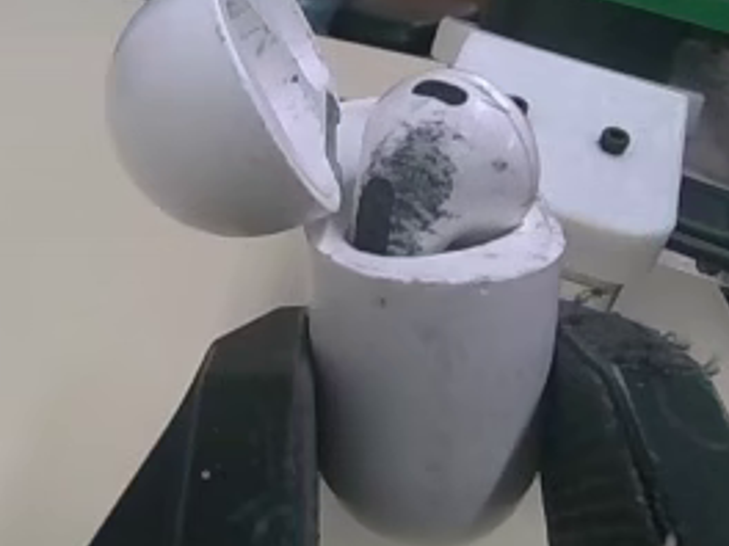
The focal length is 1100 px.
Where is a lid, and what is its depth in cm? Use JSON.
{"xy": [216, 92], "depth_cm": 7.8}
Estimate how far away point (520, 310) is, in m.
0.079
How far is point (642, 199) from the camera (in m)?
0.214
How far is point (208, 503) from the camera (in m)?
0.067
